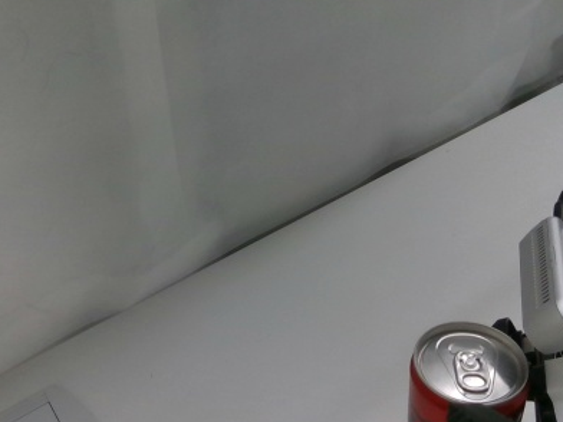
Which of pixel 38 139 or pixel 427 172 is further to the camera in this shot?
pixel 427 172

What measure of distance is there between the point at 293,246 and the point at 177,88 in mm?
191

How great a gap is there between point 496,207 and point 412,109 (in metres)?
0.149

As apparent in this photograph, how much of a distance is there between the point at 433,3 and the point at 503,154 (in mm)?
155

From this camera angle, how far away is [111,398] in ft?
1.643

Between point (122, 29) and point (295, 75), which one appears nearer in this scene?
point (122, 29)

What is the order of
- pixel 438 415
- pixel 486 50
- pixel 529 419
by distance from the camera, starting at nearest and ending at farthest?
pixel 438 415
pixel 529 419
pixel 486 50

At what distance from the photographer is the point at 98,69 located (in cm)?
42.6

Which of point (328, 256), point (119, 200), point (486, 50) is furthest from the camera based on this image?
point (486, 50)

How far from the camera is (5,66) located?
387 mm

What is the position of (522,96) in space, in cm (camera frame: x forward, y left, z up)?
(80.9, -28.7, 13.7)

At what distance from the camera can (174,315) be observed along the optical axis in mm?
555

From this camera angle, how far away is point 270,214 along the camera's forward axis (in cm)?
61.6

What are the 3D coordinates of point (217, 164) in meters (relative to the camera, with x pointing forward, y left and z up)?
(0.539, 0.053, 0.039)

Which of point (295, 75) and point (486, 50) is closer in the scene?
point (295, 75)

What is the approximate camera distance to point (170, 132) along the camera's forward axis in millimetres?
491

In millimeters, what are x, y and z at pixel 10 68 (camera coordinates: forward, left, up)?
(389, 166, 88)

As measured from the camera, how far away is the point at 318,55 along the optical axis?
1.817ft

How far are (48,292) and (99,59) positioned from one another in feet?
0.610

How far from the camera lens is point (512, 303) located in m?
0.511

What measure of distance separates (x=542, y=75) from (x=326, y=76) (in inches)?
14.48

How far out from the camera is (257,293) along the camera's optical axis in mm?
558

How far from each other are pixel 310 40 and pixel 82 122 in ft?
0.674
